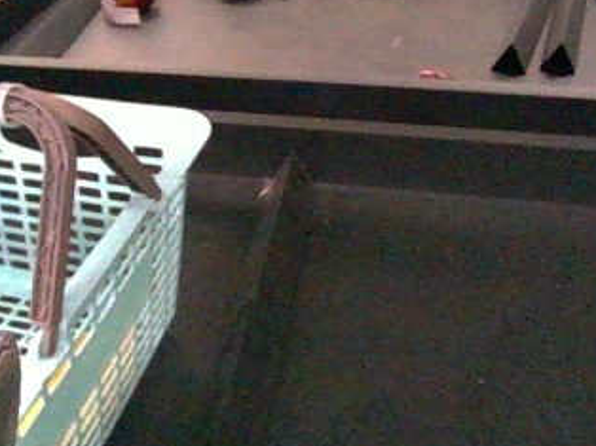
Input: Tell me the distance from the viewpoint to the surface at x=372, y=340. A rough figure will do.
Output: The surface at x=372, y=340 has a depth from the camera of 67 cm.
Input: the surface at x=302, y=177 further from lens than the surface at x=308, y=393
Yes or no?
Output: Yes.
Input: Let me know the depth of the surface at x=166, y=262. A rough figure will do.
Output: From the lens, the surface at x=166, y=262 is about 58 cm away.
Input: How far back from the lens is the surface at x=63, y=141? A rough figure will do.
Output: The range from the camera to the surface at x=63, y=141 is 35 cm.
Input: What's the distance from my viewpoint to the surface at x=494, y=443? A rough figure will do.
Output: The surface at x=494, y=443 is at a depth of 58 cm.
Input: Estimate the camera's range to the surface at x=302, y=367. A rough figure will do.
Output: The camera's distance to the surface at x=302, y=367 comes out to 64 cm.
